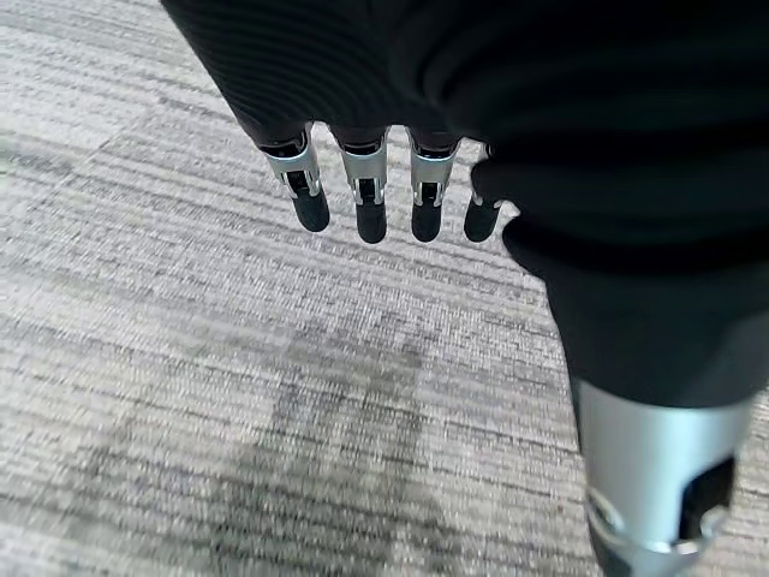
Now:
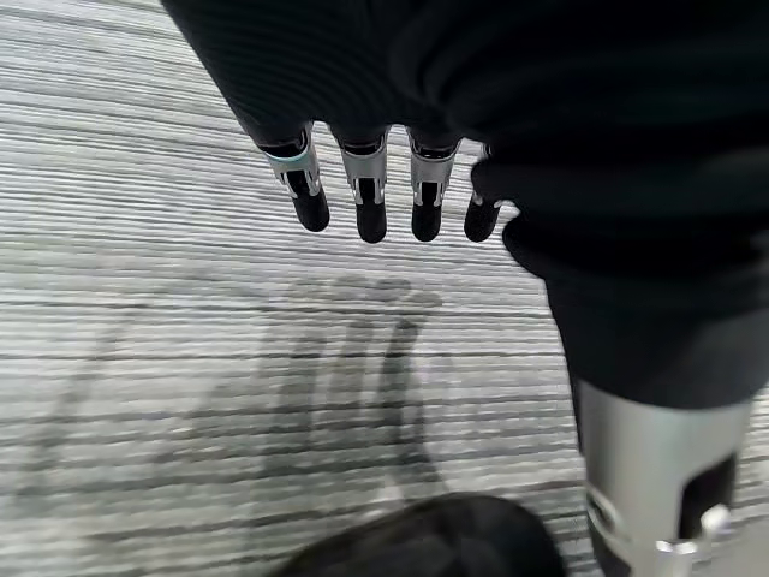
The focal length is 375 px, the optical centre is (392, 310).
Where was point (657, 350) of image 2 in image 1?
on the gripper
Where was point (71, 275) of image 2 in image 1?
[362, 381]
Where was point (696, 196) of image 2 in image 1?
on the gripper
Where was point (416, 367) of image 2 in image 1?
hidden
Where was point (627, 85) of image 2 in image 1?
on the gripper
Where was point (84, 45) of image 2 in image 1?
hidden
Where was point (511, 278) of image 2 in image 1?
hidden
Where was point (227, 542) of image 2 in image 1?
out of view
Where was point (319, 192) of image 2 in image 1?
on the gripper
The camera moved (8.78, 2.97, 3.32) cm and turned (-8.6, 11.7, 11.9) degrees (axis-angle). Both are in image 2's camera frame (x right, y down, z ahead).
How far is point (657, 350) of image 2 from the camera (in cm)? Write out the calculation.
Match in image 1: it moves with the camera, so can't triangulate
Estimated depth ≈ 5.5 cm
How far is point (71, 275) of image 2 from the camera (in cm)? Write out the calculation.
Match in image 1: (362, 381)
Lens distortion: small
With the camera's turn undone = (362, 381) rotated by (8.6, -11.7, -11.9) degrees = (294, 338)
Shift in x = 294 - 71 = 223 px
Pixels from centre = 294 - 392 = -98 px
Depth = (focal length · move right - pixels from centre · move ahead) / shift = (375 · 8.78 - (-98) · 3.32) / 223 = (3292.5 - (-325.36)) / 223 = 3617.86 / 223 = 16.2 cm
